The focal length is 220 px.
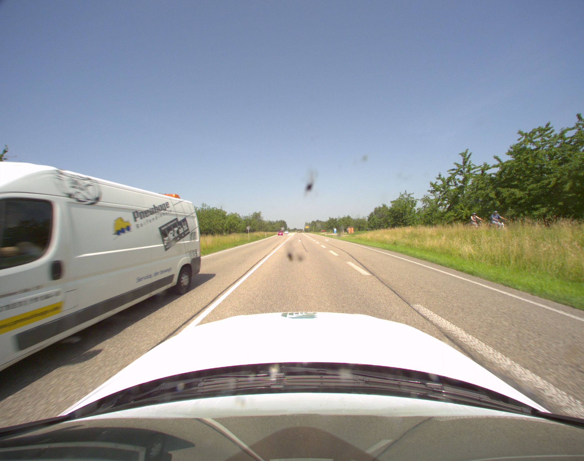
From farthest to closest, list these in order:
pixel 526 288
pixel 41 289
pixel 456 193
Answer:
1. pixel 456 193
2. pixel 526 288
3. pixel 41 289

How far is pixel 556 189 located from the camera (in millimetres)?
15986

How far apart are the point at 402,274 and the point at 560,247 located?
5.14m

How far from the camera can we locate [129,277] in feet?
12.1

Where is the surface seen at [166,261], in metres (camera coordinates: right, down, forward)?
(-2.80, 0.69, 4.72)

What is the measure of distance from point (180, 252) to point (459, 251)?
42.4ft

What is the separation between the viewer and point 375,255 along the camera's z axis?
41.5ft

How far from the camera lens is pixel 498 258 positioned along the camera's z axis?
8.80 metres

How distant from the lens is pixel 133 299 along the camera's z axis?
12.3ft

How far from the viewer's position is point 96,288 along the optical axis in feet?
9.91

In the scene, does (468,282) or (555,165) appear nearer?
(468,282)

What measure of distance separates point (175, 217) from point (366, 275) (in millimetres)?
5942

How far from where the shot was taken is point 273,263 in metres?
10.6

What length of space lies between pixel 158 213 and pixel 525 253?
1129cm

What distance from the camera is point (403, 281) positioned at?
6.39m

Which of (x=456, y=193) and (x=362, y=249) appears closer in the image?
(x=362, y=249)

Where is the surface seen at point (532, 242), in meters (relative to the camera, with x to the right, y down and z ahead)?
(8.82, 0.49, 8.15)

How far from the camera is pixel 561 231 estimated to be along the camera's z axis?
26.6 ft

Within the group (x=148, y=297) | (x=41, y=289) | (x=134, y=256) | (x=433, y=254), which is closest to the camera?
(x=41, y=289)

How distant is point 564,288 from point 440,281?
2.25 meters

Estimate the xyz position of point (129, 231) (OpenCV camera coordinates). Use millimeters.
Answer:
(-2814, 39, 3690)

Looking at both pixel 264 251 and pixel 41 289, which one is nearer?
pixel 41 289

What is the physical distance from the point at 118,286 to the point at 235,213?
54141mm
